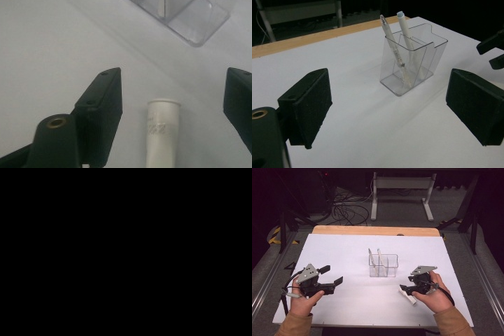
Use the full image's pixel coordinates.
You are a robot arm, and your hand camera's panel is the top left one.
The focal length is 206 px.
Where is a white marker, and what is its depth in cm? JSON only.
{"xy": [162, 144], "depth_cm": 14.0}
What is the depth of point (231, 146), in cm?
15.9
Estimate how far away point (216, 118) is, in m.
0.17
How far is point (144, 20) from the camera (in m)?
0.21
